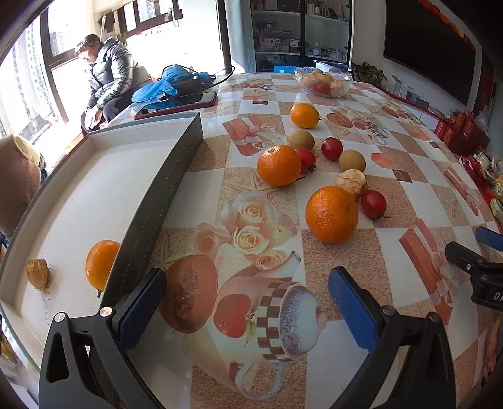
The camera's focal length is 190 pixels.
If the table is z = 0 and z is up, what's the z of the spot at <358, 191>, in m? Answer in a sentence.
Its height is 0.016 m.
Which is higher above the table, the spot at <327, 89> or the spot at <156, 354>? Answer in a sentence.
It's the spot at <327, 89>.
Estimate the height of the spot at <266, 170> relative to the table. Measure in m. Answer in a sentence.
It's 0.020 m up.
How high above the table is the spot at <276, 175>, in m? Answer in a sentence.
Its height is 0.018 m.
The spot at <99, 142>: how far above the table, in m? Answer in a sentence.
It's 0.018 m up.
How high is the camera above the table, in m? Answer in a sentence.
It's 0.114 m up.
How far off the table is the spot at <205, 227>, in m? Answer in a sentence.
It's 0.000 m up.
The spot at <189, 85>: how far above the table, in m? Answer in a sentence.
It's 0.026 m up.
